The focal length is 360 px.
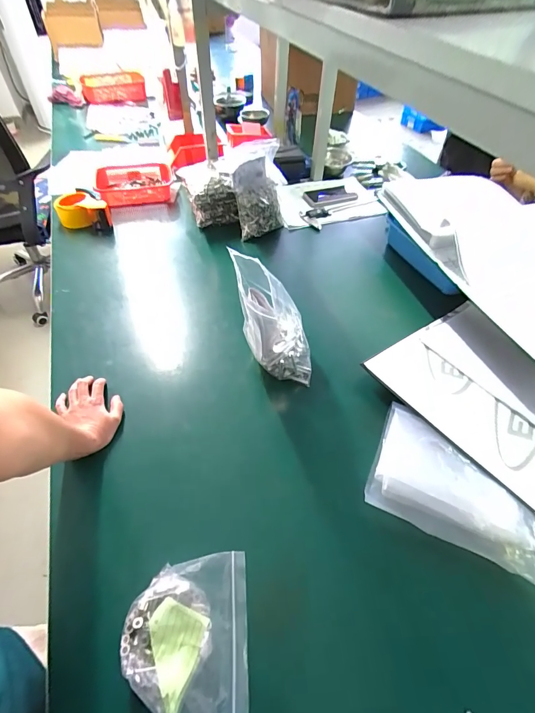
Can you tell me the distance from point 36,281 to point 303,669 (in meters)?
2.084

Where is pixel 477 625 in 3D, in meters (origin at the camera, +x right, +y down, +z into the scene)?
(0.255, 0.328, 0.441)

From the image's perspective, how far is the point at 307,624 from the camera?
47.8cm

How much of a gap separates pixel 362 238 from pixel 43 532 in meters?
1.379

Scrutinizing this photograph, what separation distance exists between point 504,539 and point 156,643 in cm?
44.0

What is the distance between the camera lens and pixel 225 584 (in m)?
0.389

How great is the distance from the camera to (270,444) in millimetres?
587

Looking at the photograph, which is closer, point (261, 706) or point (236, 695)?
point (236, 695)

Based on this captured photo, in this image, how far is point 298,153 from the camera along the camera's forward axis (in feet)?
3.642

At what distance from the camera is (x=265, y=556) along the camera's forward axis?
508 millimetres

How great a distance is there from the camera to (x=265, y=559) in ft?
1.663

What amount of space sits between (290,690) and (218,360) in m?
0.494

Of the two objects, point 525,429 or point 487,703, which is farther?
point 525,429

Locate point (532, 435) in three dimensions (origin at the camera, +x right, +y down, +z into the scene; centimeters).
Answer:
(42.0, 12.6, 57.4)

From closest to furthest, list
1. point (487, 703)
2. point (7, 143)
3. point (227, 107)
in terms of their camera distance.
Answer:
1. point (487, 703)
2. point (7, 143)
3. point (227, 107)

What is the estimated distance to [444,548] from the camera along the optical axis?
0.484m

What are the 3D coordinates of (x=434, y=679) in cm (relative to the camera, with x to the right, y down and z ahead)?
(19.7, 38.0, 42.7)

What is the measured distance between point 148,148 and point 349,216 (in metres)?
0.705

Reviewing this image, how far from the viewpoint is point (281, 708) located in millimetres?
430

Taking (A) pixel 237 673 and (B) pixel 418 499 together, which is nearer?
(A) pixel 237 673

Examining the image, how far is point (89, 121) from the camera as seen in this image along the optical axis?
1.566 m

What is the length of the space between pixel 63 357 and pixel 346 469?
0.542 m

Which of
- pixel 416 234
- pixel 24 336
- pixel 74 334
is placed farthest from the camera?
pixel 24 336
